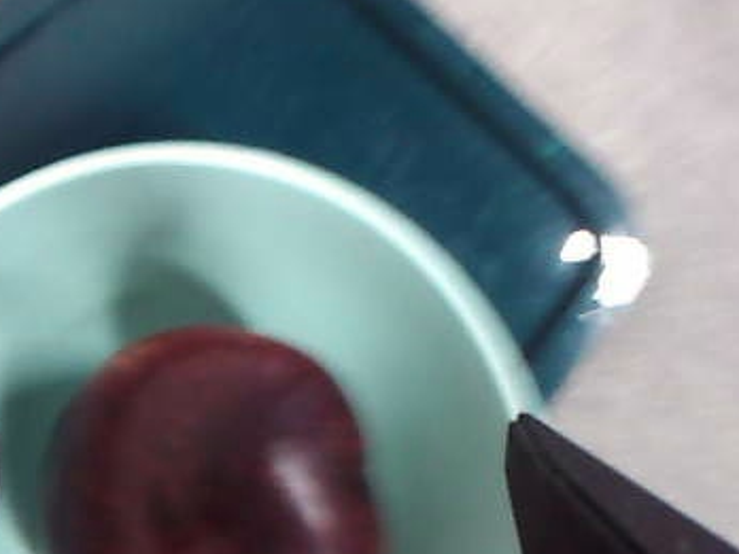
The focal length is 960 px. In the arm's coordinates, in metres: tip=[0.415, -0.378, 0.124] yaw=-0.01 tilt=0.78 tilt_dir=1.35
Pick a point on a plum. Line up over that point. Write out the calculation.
Plum: pixel (215, 504)
Going straight down, the gripper lands at: (215, 486)
Offset right in the picture: about 0.000 m
Offset up in the picture: about -0.002 m
Picture right, in the arm's axes = (cos(yaw), sin(yaw)) = (cos(-0.01), sin(-0.01)) = (1.000, -0.010)
Picture up, in the arm's axes = (-sin(yaw), cos(yaw)) = (0.010, 1.000)
Move = offset right * picture right + offset up * picture up = 0.000 * (1.000, -0.010) + (-0.002) * (0.010, 1.000) = (0.000, -0.002) m
New position = tip + move = (0.415, -0.378) + (0.000, -0.002) = (0.415, -0.380) m
Length of the move = sqrt(0.000^2 + (-0.002)^2) = 0.002 m
Lined up before moving (within 0.02 m)? 0.002 < 0.02, so yes
